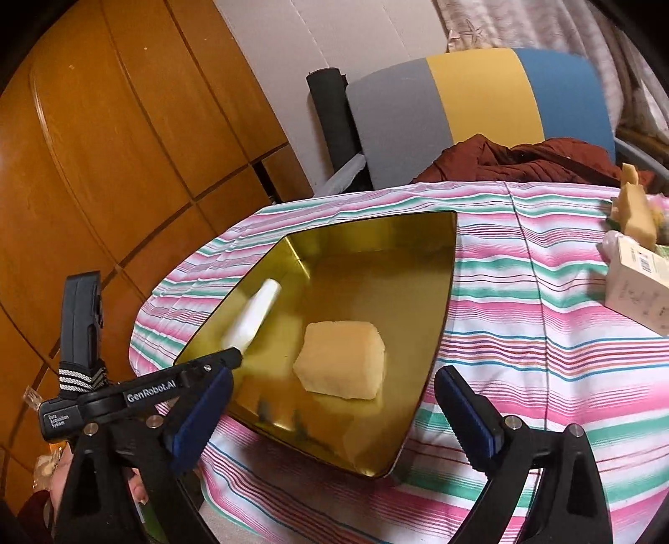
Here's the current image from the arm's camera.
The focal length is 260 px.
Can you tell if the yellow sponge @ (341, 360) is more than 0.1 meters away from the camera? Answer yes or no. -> yes
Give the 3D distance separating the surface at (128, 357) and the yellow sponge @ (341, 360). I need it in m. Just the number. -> 0.782
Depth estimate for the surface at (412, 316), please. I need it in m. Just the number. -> 0.245
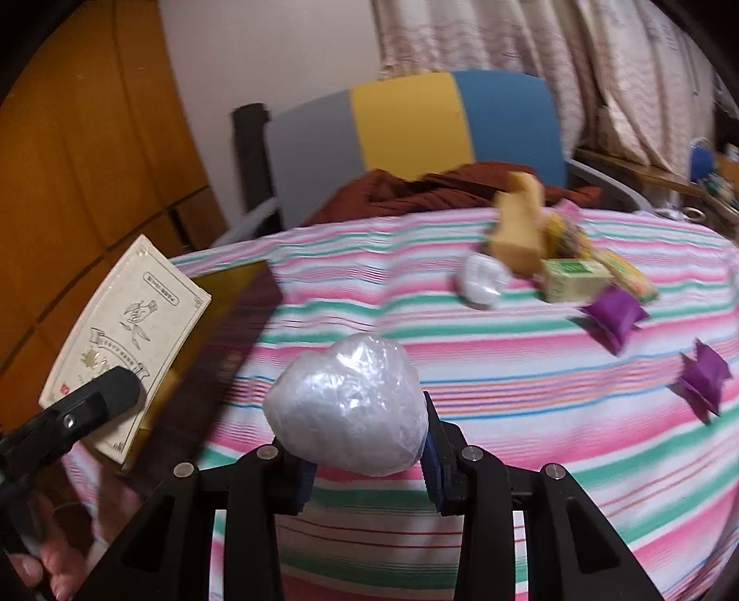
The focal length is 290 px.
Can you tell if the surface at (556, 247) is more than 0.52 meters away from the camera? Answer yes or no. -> no
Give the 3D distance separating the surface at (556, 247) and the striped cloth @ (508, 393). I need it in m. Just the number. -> 0.177
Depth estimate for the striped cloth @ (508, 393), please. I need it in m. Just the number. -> 0.170
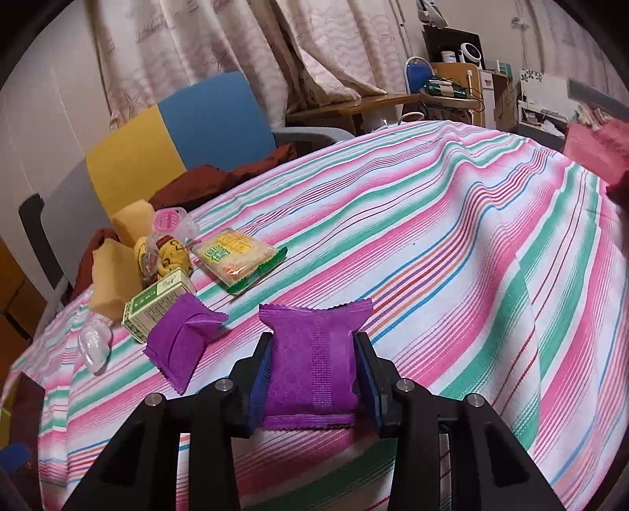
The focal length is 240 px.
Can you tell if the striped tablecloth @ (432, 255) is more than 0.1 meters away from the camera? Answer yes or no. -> yes
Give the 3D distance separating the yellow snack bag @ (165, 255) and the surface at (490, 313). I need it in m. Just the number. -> 0.258
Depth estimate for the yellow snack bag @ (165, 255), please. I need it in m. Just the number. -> 0.199
